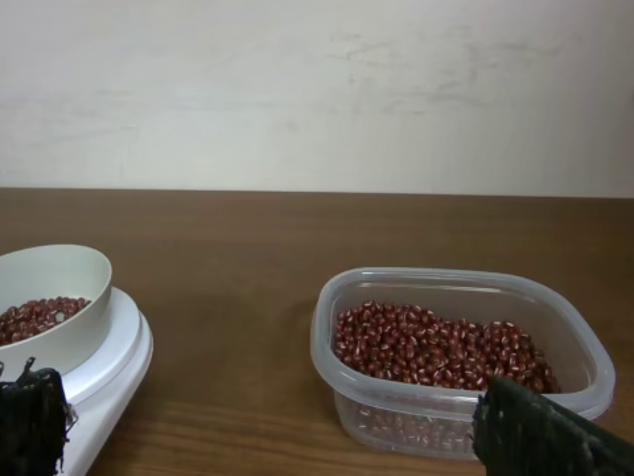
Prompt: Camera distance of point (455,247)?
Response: Roughly 49.3 cm.

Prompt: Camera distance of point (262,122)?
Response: Roughly 58.7 cm.

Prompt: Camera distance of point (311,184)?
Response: Roughly 62.7 cm.

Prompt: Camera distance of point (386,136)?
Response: Roughly 58.7 cm.

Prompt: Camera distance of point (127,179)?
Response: Roughly 64.1 cm.

